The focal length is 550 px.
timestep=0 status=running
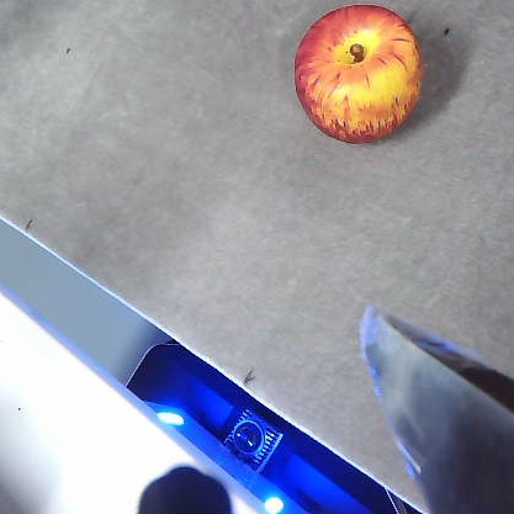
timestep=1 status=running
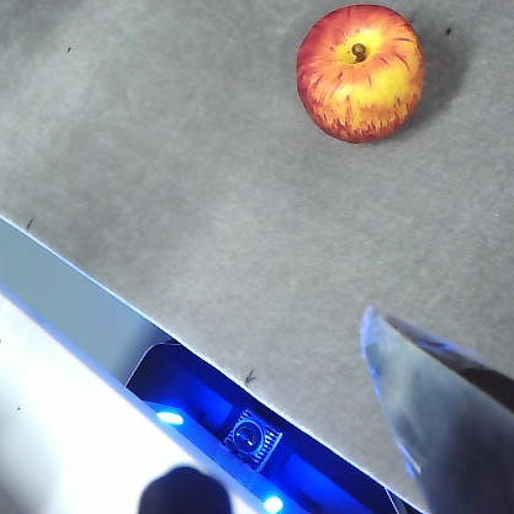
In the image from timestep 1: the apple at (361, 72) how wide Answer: 67mm
